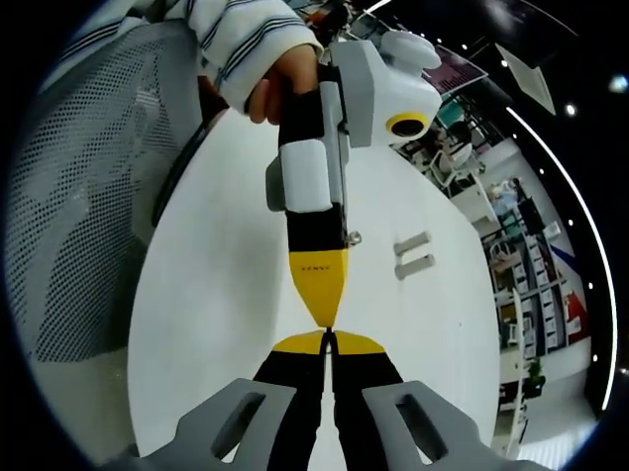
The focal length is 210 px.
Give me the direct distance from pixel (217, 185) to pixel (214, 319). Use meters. approximately 0.139m
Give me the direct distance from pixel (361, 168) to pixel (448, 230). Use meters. approximately 0.378m
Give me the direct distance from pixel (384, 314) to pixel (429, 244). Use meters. approximately 0.246m
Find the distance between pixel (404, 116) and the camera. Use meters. approximately 0.102m
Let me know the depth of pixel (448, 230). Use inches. approximately 21.9in
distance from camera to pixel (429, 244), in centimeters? approximately 42.7cm
